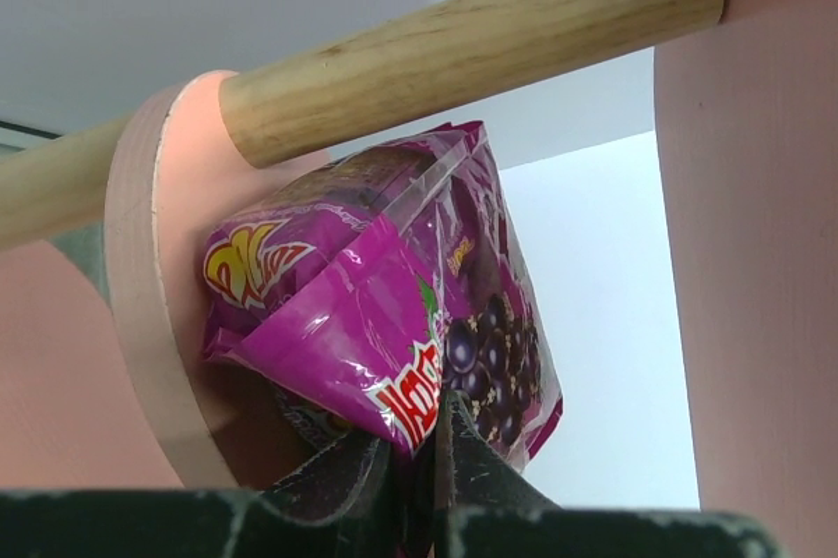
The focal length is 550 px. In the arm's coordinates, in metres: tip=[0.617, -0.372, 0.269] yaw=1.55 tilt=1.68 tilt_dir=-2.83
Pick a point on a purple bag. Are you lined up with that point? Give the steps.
Purple bag: at (373, 289)
Going straight down, the gripper lands at: (423, 399)
Error right in the image ~ -0.040 m
Error up in the image ~ -0.012 m (measured in the arm's xy plane; from this camera angle, the point appears above the landing spot)
Image right, in the arm's axes = (cos(yaw), sin(yaw)) = (cos(1.55), sin(1.55)) = (0.021, 1.000)
Image up, in the arm's axes = (-sin(yaw), cos(yaw)) = (-1.000, 0.021)
Move = error right * image right + error up * image up = -0.040 * (0.021, 1.000) + (-0.012) * (-1.000, 0.021) = (0.011, -0.040) m
New position = tip + move = (0.617, -0.372) + (0.011, -0.040) = (0.628, -0.412) m
Length of the move = sqrt(0.011**2 + (-0.040)**2) = 0.041 m
Lined up (within 0.02 m)? 0.041 >= 0.02, so no
